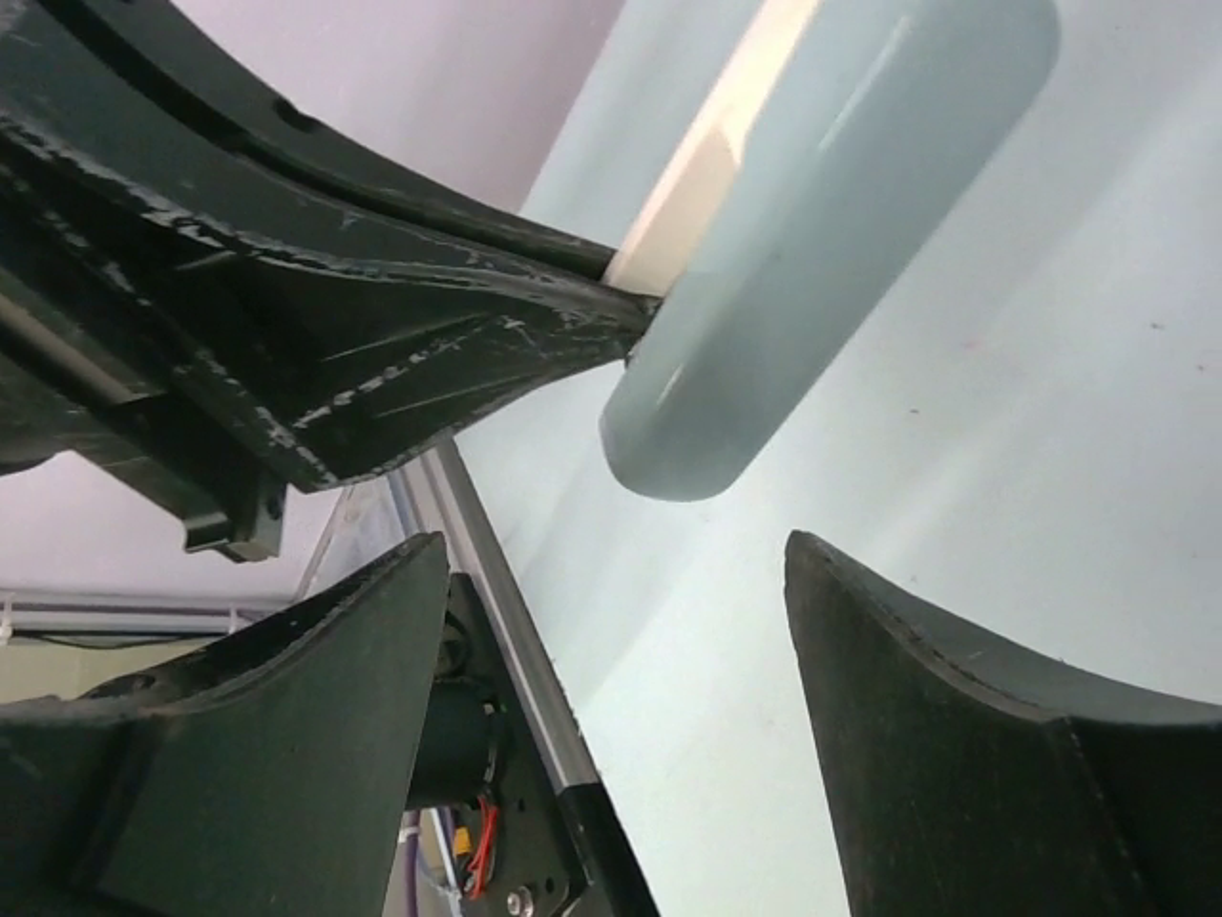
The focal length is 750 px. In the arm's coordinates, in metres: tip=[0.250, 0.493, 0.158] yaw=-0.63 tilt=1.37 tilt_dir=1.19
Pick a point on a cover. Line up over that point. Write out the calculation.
Cover: at (821, 230)
Going straight down, the gripper lands at: (955, 614)
Gap right in the image ≈ 0.062 m (measured in the arm's xy plane; from this camera angle, the point appears left of the landing spot)
Gap up in the image ≈ 0.034 m
Image right, in the arm's axes = (cos(yaw), sin(yaw)) = (cos(-0.63), sin(-0.63)) = (0.808, -0.589)
Image up, in the arm's axes = (-sin(yaw), cos(yaw)) = (0.589, 0.808)
Move = gap right * image right + gap up * image up = 0.062 * (0.808, -0.589) + 0.034 * (0.589, 0.808) = (0.070, -0.009) m
New position = tip + move = (0.250, 0.493) + (0.070, -0.009) = (0.320, 0.484) m
Length of the move = sqrt(0.070^2 + (-0.009)^2) = 0.071 m
Lined up before moving (within 0.02 m)? 0.071 >= 0.02, so no
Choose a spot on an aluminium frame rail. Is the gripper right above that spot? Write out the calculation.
Aluminium frame rail: at (497, 593)
Going straight down, the gripper lands at: (955, 614)
Gap right in the image ≈ -0.265 m
Gap up in the image ≈ 0.046 m
Image right, in the arm's axes = (cos(yaw), sin(yaw)) = (cos(-0.63), sin(-0.63)) = (0.808, -0.589)
Image up, in the arm's axes = (-sin(yaw), cos(yaw)) = (0.589, 0.808)
Move = gap right * image right + gap up * image up = -0.265 * (0.808, -0.589) + 0.046 * (0.589, 0.808) = (-0.187, 0.193) m
New position = tip + move = (0.250, 0.493) + (-0.187, 0.193) = (0.063, 0.686) m
Length of the move = sqrt((-0.187)^2 + 0.193^2) = 0.269 m
Lined up (within 0.02 m)? 0.269 >= 0.02, so no
